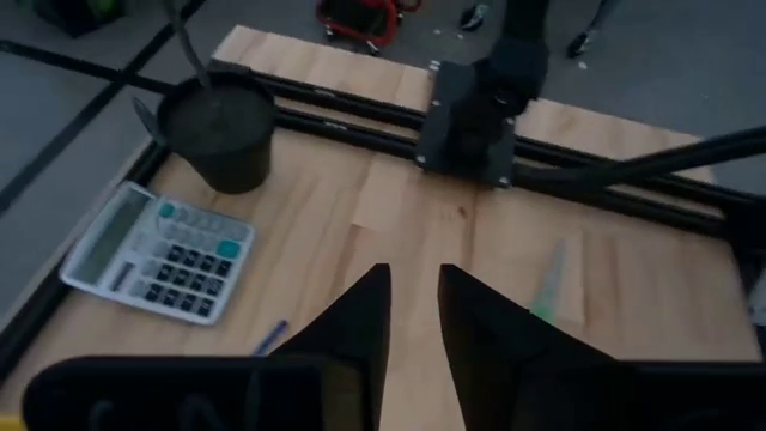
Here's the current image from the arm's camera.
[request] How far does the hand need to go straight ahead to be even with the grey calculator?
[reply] Close to 0.259 metres.
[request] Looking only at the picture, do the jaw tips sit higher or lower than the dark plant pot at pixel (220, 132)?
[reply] The jaw tips are lower in the picture.
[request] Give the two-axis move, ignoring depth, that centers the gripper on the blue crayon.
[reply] The move is 0.125 metres left and 0.186 metres down.
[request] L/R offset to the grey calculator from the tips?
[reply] It's 0.242 metres left.
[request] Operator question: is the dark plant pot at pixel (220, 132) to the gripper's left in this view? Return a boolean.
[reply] true
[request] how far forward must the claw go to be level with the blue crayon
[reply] Approximately 0.222 metres.
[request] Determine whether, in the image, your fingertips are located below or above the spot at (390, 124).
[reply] In the image, the fingertips are below the spot at (390, 124).
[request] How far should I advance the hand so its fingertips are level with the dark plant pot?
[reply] 0.308 metres from the fingertips.
